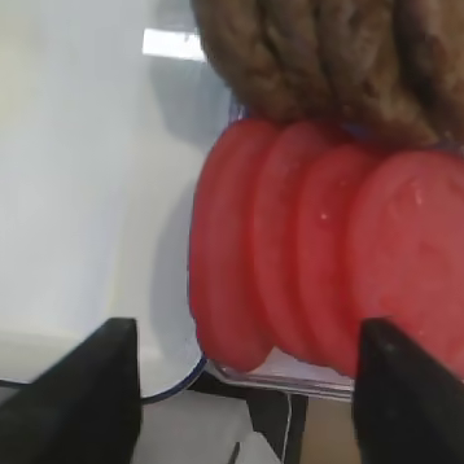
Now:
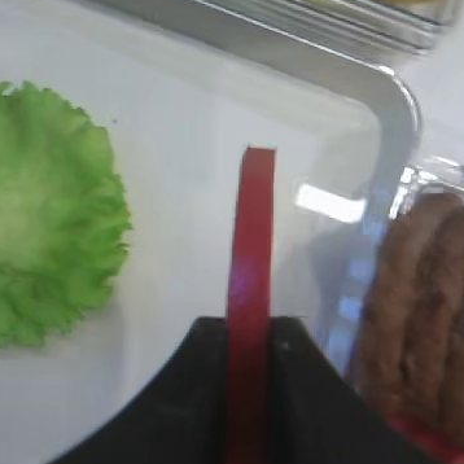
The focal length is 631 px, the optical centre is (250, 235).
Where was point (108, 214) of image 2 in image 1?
out of view
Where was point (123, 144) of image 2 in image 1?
out of view
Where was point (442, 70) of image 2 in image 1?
out of view
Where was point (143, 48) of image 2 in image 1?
out of view
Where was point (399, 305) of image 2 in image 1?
out of view
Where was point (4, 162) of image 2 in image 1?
out of view
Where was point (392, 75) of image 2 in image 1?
out of view
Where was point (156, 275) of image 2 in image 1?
[17, 53]
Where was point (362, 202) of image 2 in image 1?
out of view
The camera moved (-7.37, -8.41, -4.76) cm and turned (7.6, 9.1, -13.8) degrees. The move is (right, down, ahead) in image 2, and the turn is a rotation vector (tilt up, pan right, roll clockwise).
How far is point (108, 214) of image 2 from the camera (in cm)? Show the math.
Same point in image 1: out of view, so can't triangulate
Depth by eye ≈ 27.5 cm
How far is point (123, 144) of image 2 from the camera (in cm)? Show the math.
Same point in image 1: out of view, so can't triangulate
Depth by eye ≈ 30.3 cm
